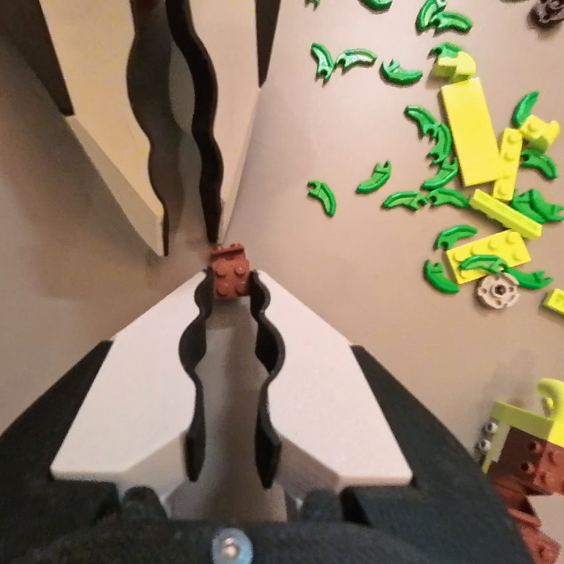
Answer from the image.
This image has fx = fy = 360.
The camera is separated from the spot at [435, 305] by 0.175 metres.
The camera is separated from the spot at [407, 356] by 0.171 metres.
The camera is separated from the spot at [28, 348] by 0.158 metres.
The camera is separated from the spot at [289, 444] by 0.068 metres.
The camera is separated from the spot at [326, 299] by 0.172 metres.
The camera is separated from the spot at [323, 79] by 0.183 metres.
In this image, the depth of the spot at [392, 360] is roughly 0.171 metres.
